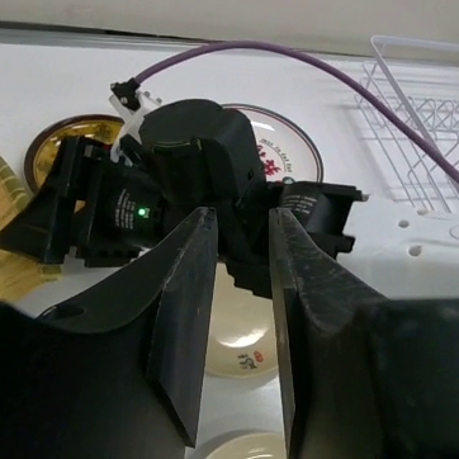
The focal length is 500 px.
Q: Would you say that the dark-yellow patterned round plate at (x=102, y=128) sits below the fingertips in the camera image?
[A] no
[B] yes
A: A
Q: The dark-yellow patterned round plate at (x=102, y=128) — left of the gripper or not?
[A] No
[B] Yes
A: B
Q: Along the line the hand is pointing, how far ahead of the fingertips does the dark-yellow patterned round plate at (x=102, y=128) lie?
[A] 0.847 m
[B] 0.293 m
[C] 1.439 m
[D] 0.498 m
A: B
